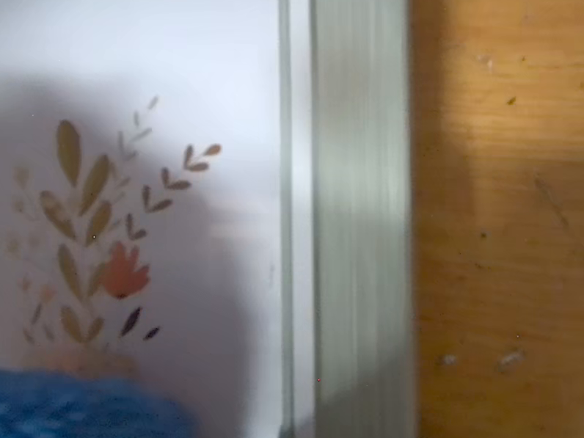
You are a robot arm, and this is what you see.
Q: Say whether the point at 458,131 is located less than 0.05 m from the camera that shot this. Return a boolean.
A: false
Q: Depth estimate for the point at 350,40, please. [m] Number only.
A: 0.085
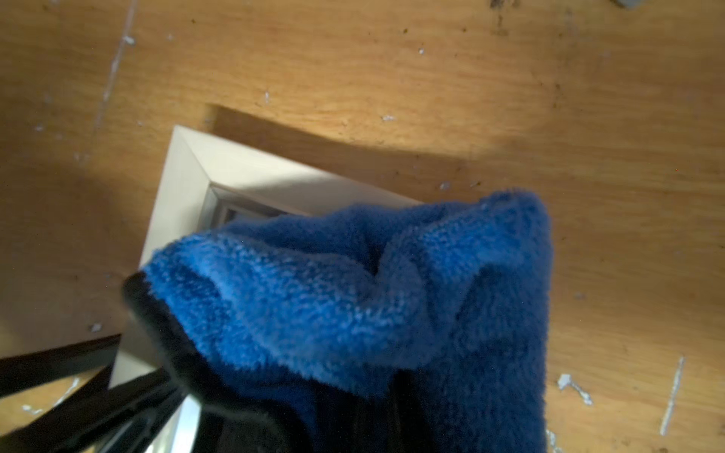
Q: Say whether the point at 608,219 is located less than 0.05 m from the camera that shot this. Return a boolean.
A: false
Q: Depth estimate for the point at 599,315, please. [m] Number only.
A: 0.103
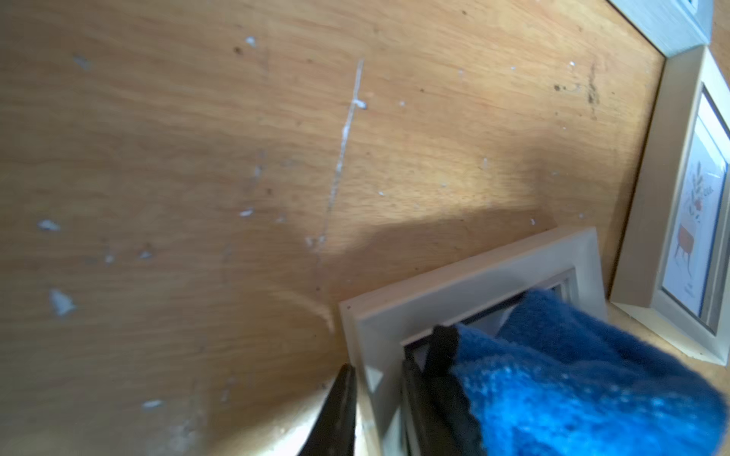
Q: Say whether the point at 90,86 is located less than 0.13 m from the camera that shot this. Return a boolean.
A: true
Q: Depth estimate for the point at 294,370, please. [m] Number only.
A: 0.099
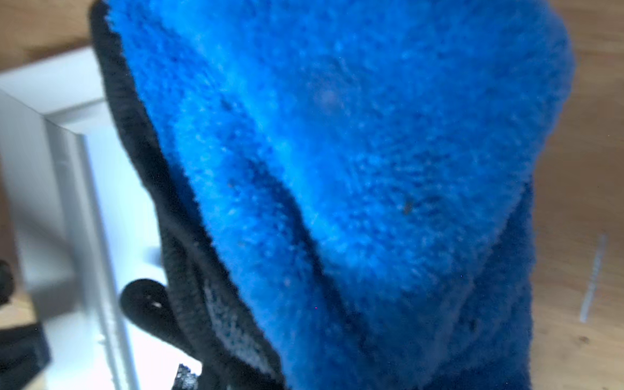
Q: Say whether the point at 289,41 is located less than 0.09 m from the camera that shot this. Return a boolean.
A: true
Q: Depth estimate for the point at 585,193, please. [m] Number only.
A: 0.130
